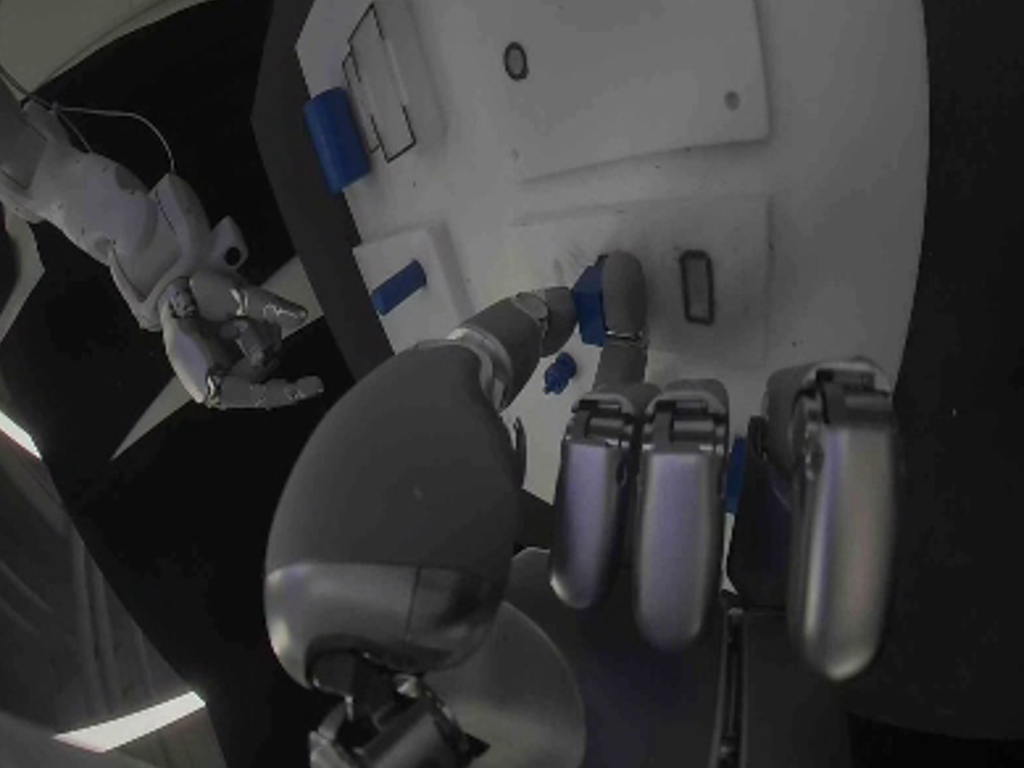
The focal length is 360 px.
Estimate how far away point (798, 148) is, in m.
0.087
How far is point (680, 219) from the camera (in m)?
0.117
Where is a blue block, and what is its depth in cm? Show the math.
Pixel: (330, 117)
Opposite edges: (322, 92), (350, 182)
Size in pixels = sqrt((350 - 322)^2 + (182 - 92)^2) = 94 px
Actual size: about 6.0 cm
Distance = focal length * actual size / size in pixels = 360 * 6.0 / 94 = 23.0 cm
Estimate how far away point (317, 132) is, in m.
0.212
